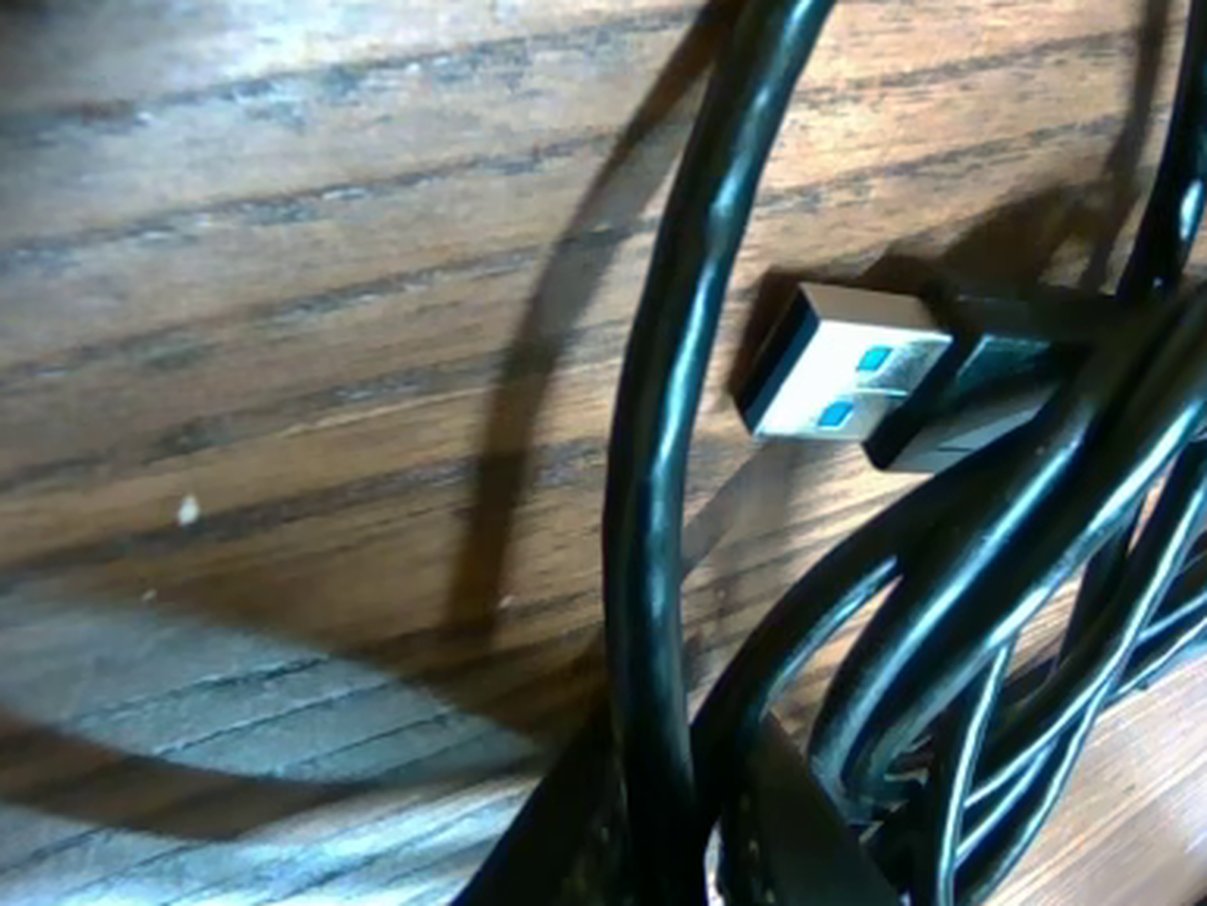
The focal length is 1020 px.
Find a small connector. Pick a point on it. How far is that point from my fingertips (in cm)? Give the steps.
Where the fingertips would meet: at (676, 752), depth ≈ 9.5 cm
Small connector: at (854, 346), depth ≈ 7.5 cm
Ahead = object depth − fingertip depth = 7.5 − 9.5 = -2.0 cm
Right of the fingertips ≈ 1.3 cm
Down from the fingertips ≈ -3.7 cm
Distance = √(ahead² + right² + down²) = √((-2.0)² + 1.3² + (-3.7)²) = 4.4 cm
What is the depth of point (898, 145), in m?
0.073
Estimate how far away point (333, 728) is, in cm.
7.4
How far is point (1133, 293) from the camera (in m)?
0.094
